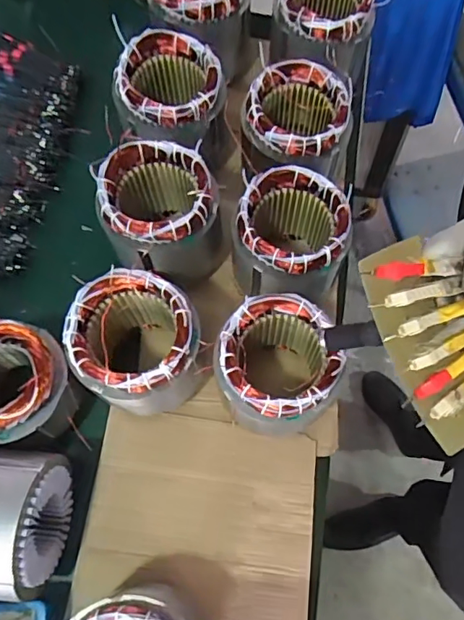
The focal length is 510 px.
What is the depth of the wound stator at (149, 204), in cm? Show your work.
Opposite edges: (172, 142), (172, 281)
Actual span ≈ 19.0 cm
Span in the image = 281 − 142 = 139 px
Distance = focal length × actual span ÷ span in the image = 510 × 19.0 ÷ 139 = 69.7 cm
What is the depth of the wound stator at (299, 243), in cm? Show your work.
Opposite edges: (292, 165), (292, 293)
Actual span ≈ 17.6 cm
Span in the image = 293 − 165 = 128 px
Distance = focal length × actual span ÷ span in the image = 510 × 17.6 ÷ 128 = 70.1 cm
